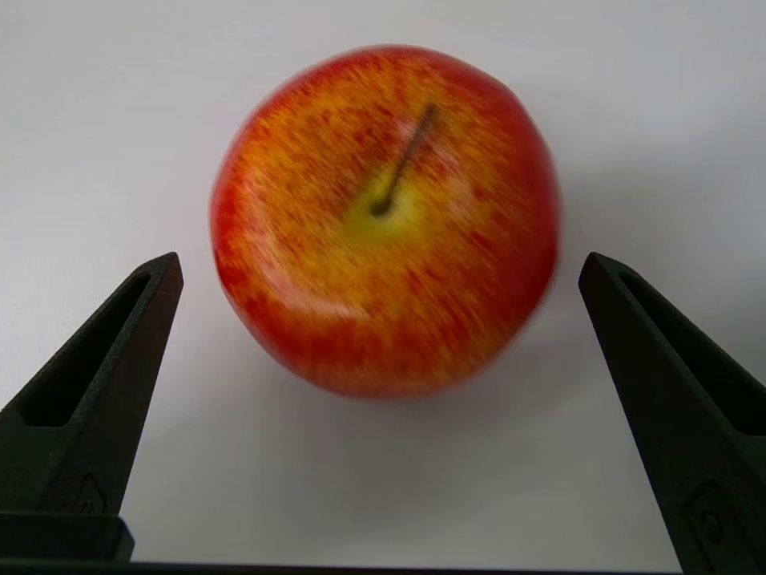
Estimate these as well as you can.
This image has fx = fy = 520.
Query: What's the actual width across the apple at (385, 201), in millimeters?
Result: I'd say 81 millimeters.
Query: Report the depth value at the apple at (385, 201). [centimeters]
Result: That's 11.2 centimeters.
